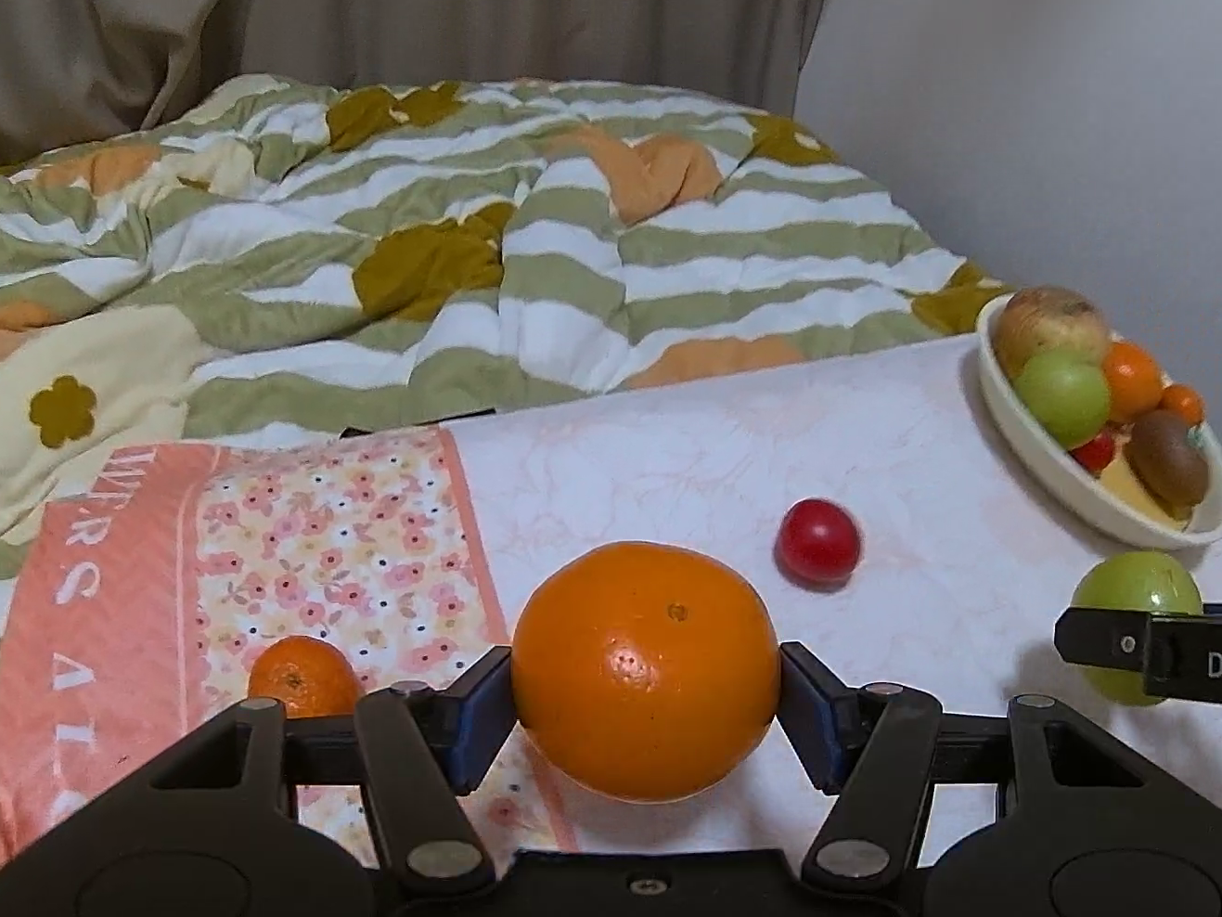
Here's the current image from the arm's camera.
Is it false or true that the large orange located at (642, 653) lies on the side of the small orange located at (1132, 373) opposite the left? false
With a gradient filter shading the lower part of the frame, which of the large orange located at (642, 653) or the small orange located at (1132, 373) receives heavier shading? the large orange
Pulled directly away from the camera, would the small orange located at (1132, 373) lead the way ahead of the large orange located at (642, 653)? yes
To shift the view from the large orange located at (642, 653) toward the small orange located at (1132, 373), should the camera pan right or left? right
